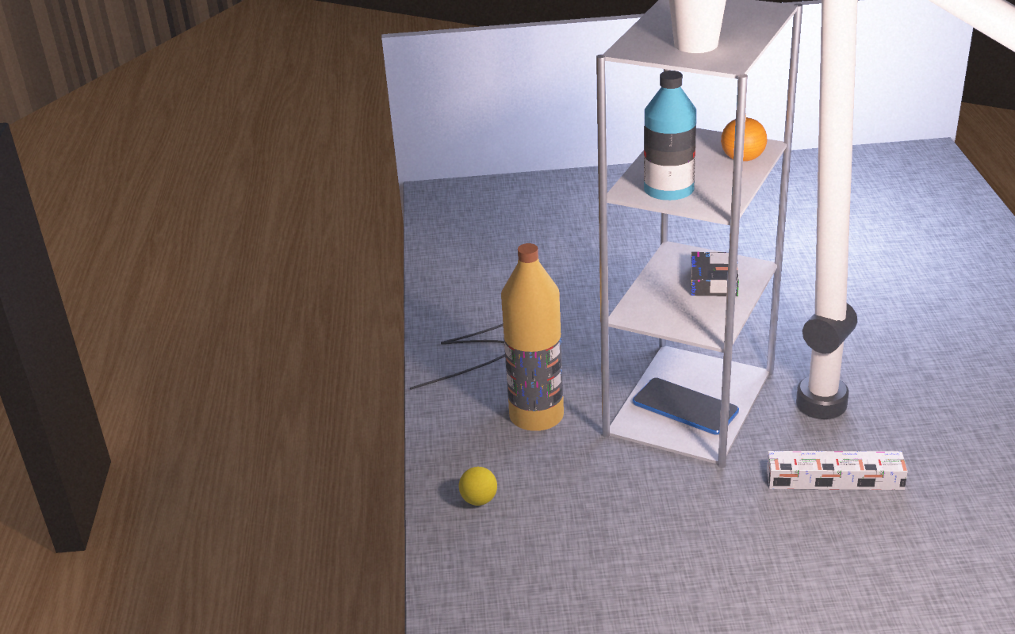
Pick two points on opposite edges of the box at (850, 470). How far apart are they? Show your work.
True size ≈ 19.9 cm
Edges: (767, 470), (906, 470)
Size in pixels = 906 − 767 = 139 px
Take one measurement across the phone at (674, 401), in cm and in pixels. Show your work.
True size ≈ 13.7 cm
Edges: (641, 389), (719, 418)
Size in pixels = √((719 − 641)² + (418 − 389)²) = 83 px
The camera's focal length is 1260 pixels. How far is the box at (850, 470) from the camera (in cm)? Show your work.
Distance from the camera = focal length × true size ÷ size in pixels = 1260 × 19.9 ÷ 139 = 180.4 cm
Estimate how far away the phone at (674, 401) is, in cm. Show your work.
Distance from the camera = focal length × true size ÷ size in pixels = 1260 × 13.7 ÷ 83 = 208.0 cm
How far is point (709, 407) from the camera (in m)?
2.000
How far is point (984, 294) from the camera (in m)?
2.244
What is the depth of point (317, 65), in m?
5.324
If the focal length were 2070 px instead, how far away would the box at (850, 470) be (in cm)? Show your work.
Distance from the camera = focal length × true size ÷ size in pixels = 2070 × 19.9 ÷ 139 = 296.4 cm
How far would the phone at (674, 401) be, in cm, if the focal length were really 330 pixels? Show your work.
Distance from the camera = focal length × true size ÷ size in pixels = 330 × 13.7 ÷ 83 = 54.5 cm
